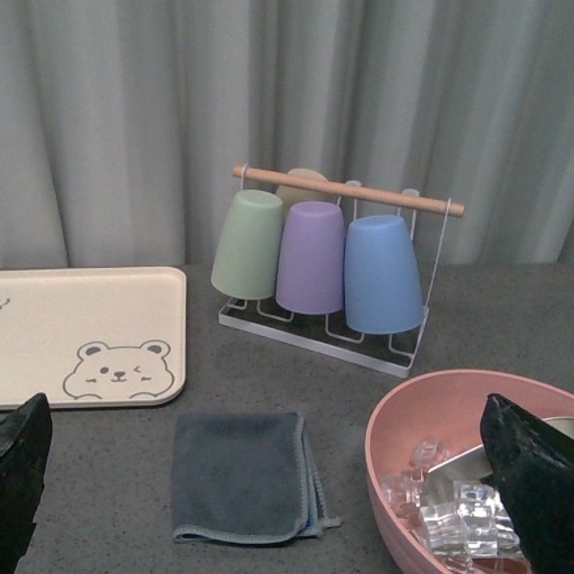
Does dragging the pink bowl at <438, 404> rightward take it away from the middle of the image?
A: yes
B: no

A

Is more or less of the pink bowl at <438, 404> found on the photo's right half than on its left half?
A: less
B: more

B

